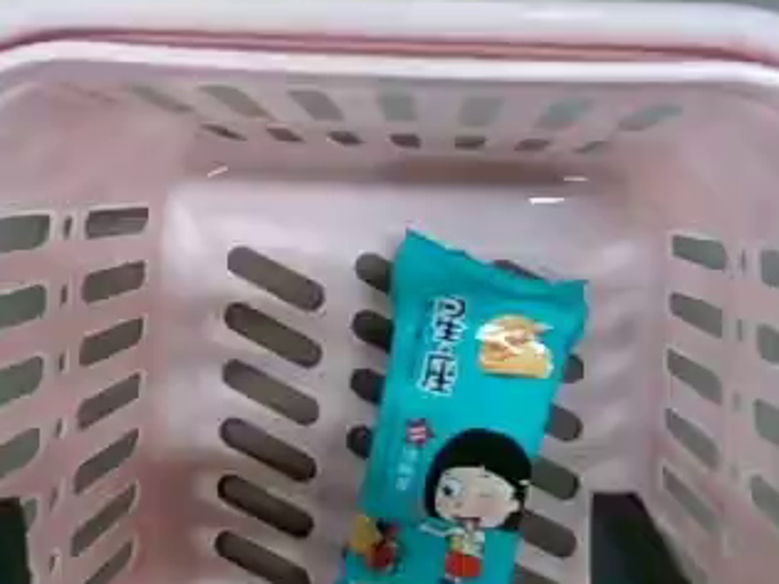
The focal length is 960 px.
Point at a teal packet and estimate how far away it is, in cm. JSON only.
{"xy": [483, 335], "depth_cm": 26.9}
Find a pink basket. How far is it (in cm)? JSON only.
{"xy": [100, 221], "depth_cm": 25.4}
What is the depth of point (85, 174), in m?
0.237
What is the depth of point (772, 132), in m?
0.170
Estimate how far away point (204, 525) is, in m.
0.306
